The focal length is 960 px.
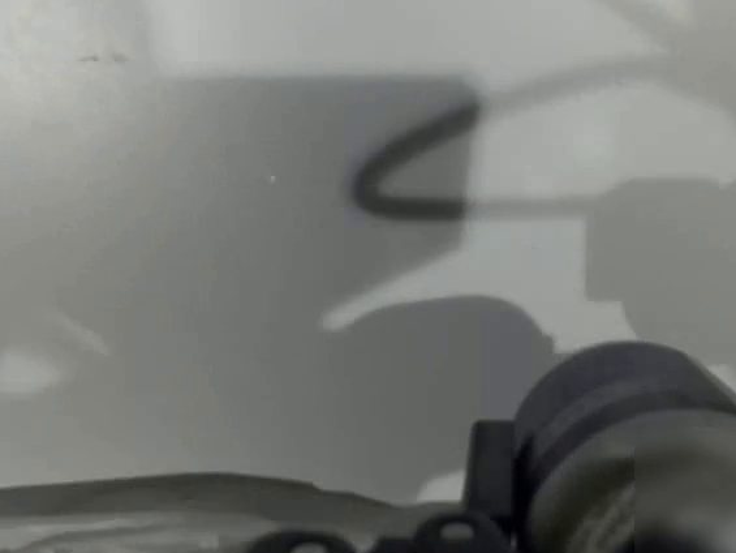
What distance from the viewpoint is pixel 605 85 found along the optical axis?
260mm

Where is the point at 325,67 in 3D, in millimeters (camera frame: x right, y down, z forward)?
(-11, -55, 261)

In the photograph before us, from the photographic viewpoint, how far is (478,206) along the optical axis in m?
0.273

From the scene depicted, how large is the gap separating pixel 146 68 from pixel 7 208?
0.185 feet

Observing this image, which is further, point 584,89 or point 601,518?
point 584,89

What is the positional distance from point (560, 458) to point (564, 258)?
143mm

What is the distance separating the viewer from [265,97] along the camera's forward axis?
26.4 cm

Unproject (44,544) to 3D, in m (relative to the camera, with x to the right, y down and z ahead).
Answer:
(-0.093, 0.078, 0.285)

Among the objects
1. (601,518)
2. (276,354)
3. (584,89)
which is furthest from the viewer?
(276,354)

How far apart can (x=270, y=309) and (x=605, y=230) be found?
0.101 m

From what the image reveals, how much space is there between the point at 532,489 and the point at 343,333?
151mm

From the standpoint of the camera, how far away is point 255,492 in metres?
0.297

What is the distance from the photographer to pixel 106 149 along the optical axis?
0.270 meters

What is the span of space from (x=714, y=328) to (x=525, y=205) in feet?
0.236

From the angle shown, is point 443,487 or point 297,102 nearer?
point 297,102

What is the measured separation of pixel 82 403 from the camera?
0.978 feet

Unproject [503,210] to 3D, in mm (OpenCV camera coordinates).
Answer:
(39, -19, 273)

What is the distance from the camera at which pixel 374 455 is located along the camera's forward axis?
0.991 feet

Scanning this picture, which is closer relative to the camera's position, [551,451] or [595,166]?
[551,451]

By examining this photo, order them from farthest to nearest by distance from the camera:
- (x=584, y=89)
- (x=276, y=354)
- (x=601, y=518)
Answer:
(x=276, y=354), (x=584, y=89), (x=601, y=518)

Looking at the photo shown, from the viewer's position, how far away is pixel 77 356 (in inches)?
11.53

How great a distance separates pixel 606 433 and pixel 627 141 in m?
0.145

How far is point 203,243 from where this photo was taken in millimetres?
279
